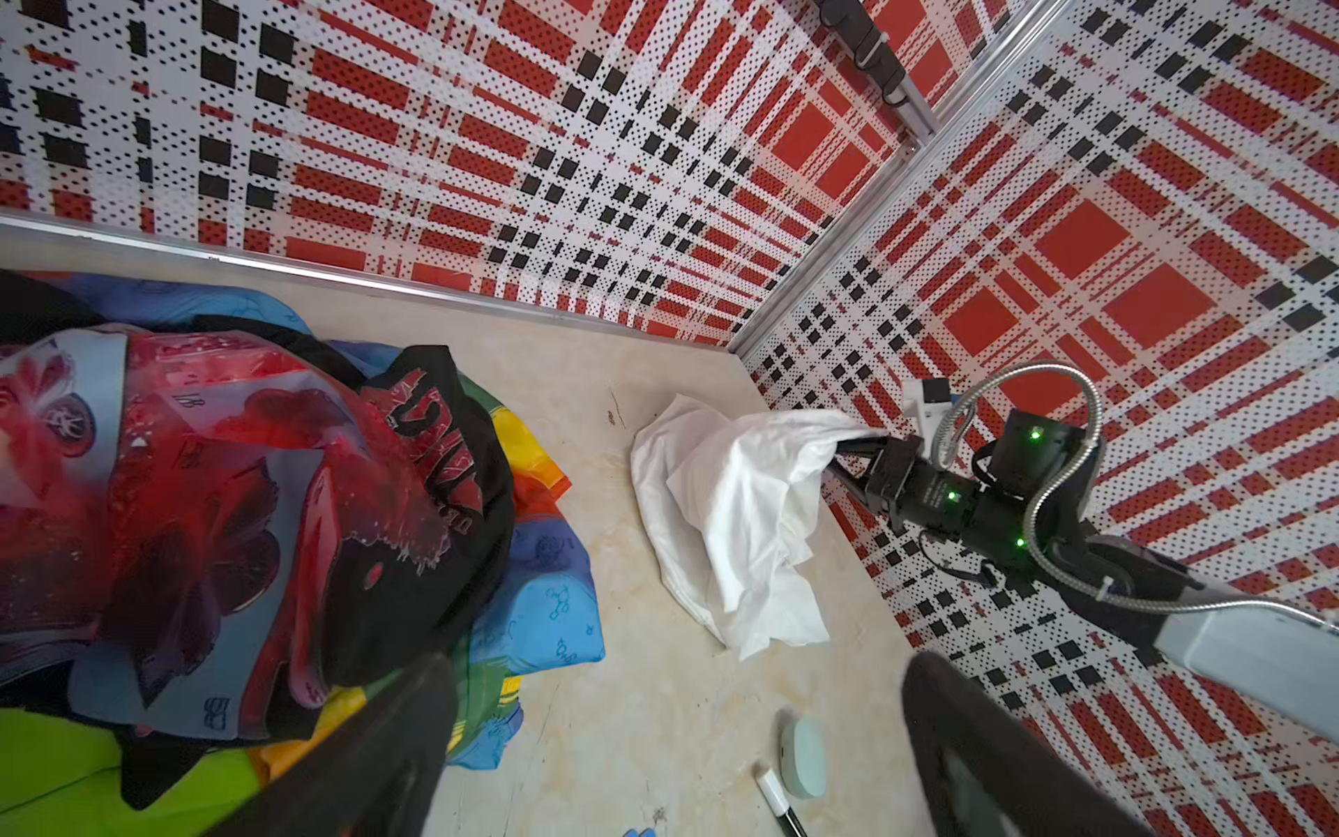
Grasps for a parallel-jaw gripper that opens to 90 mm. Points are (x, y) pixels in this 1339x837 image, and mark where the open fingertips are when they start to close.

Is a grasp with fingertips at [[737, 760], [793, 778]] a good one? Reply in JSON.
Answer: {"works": false, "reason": "finger_hits_object"}

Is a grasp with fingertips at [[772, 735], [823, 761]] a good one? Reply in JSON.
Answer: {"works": true}

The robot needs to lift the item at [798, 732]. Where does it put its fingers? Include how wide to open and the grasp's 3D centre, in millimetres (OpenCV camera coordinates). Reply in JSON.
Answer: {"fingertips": [[799, 715], [809, 815]], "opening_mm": 78, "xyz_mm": [121, 316, 456]}

